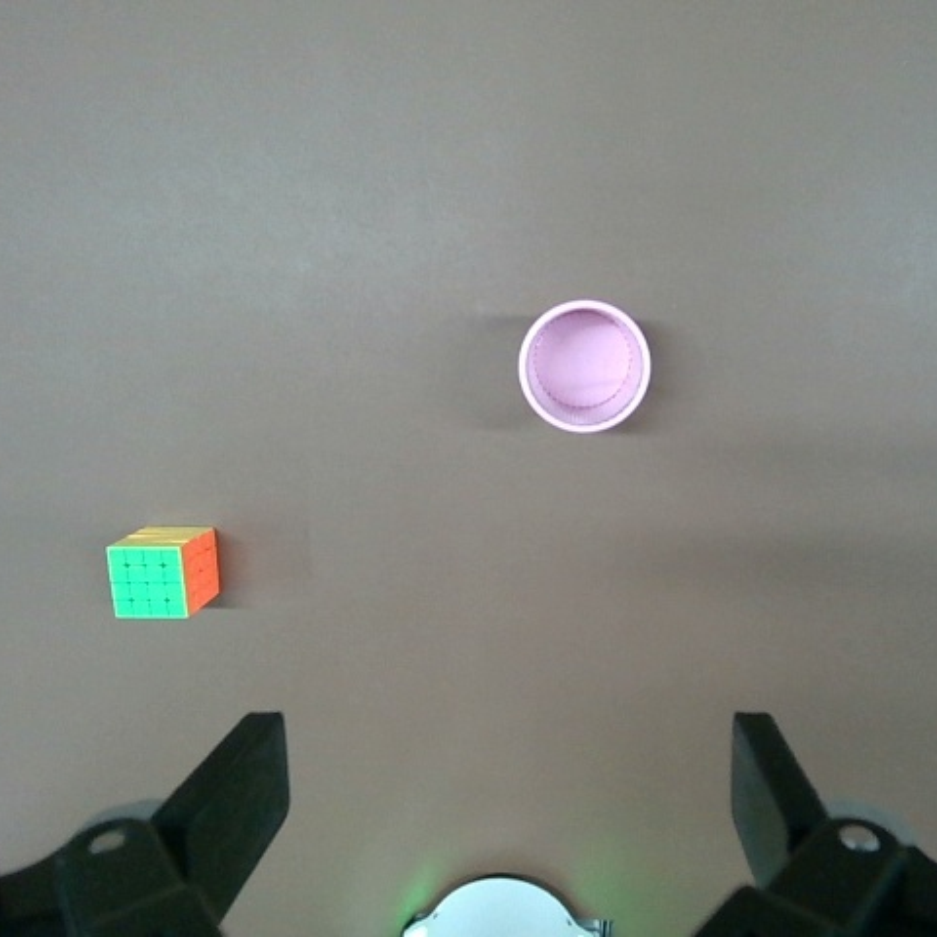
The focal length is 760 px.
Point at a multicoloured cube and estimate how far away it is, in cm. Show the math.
Location: (164, 567)
Endpoints: (163, 528), (163, 617)
Size in pixels = 617 - 528 = 89 px
Real size: about 7.3 cm
Distance from the camera = focal length * real size / size in pixels = 760 * 7.3 / 89 = 62.3 cm
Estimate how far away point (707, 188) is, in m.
0.584
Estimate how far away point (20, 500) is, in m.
0.639
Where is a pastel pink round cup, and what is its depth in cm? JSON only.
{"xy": [584, 362], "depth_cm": 60.7}
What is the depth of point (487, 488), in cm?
63.4
